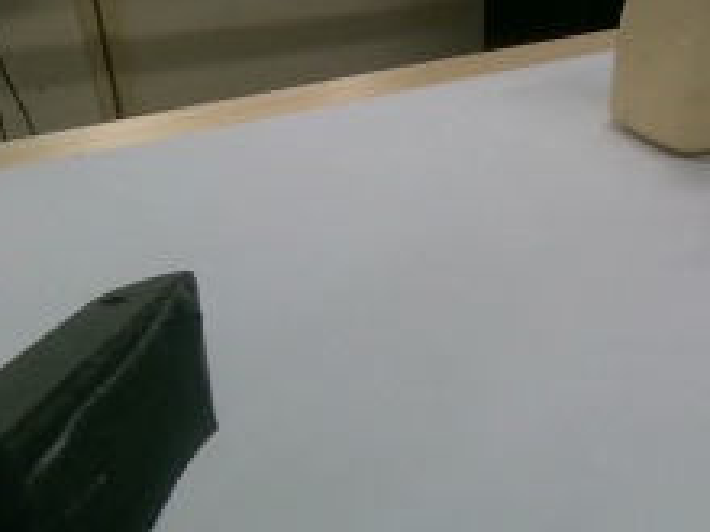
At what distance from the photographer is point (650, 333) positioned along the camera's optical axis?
0.271 metres

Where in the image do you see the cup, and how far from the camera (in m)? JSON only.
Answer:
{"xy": [708, 46], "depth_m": 0.368}

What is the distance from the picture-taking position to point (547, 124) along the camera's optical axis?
0.457 metres

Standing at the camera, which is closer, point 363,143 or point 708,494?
point 708,494

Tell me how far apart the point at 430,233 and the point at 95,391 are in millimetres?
275

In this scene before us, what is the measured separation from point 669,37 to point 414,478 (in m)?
0.306

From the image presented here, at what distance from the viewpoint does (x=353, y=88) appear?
563mm

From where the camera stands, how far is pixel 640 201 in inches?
14.31

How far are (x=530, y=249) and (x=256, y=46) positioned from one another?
1.399 m

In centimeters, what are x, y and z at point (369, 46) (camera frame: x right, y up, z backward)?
(4.1, 54.6, -174.9)

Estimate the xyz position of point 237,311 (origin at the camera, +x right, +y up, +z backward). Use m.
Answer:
(-0.046, -0.018, -0.295)

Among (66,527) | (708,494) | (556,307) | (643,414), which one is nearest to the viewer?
(66,527)

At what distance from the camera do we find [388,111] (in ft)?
1.563

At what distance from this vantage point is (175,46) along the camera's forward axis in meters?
1.522

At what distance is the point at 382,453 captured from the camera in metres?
0.228

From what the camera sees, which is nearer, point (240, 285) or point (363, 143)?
point (240, 285)

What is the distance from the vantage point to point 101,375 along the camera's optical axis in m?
0.075

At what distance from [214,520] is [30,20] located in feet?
4.476
